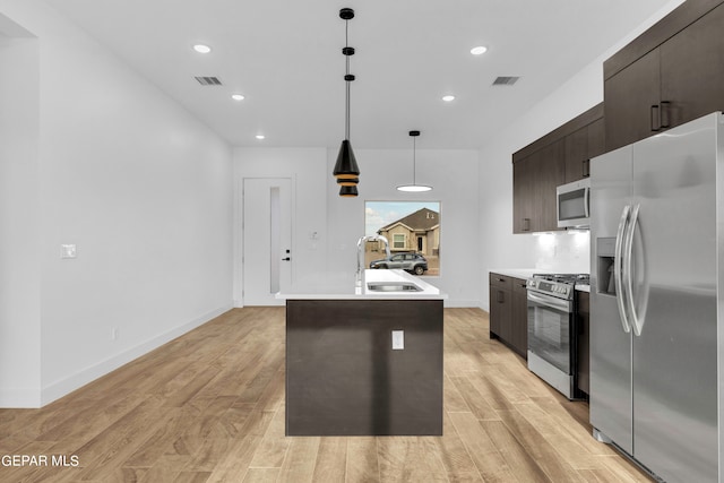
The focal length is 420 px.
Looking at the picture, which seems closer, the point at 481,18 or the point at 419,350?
the point at 419,350

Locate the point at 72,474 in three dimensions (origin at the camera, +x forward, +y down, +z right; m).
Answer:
(2.17, 1.19, -1.48)

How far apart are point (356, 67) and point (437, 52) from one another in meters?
0.80

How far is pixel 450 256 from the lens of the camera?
25.9 feet

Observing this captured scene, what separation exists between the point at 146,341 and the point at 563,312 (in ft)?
13.4

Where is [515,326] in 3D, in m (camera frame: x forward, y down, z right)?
(4.47, 0.90, 1.62)

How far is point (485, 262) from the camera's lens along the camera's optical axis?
7391 millimetres

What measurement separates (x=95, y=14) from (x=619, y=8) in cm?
400

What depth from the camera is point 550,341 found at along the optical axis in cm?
354

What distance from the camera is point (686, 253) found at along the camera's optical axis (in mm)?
1857

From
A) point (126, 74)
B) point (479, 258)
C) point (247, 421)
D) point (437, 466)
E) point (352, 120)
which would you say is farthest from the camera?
point (479, 258)

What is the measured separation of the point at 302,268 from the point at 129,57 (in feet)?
14.5

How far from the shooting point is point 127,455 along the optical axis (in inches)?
93.3

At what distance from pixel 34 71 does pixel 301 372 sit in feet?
9.47

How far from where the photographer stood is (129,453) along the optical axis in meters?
2.39

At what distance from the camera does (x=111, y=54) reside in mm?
3934

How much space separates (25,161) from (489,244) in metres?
6.22

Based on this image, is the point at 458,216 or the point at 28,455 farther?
the point at 458,216

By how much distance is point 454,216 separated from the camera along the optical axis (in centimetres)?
790

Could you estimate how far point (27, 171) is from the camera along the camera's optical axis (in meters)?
3.06

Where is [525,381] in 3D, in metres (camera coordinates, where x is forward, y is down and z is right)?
(3.68, 1.22, 1.42)

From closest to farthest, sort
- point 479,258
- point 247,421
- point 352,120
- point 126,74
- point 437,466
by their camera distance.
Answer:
point 437,466 < point 247,421 < point 126,74 < point 352,120 < point 479,258

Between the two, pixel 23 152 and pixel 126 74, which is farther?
pixel 126 74
